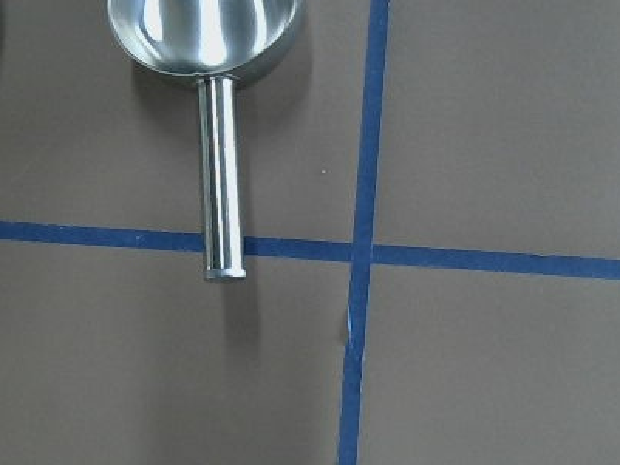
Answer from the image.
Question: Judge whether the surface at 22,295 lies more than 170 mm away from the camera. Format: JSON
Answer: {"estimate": true}

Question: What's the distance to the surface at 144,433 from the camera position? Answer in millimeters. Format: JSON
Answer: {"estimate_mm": 372}

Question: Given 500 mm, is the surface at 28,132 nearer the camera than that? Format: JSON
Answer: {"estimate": true}

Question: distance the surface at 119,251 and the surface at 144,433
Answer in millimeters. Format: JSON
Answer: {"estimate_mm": 97}

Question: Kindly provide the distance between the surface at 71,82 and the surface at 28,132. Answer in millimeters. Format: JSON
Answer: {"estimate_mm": 36}

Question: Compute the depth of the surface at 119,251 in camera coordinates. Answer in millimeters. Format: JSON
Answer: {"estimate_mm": 382}

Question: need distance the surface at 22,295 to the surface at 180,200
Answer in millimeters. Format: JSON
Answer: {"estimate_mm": 100}

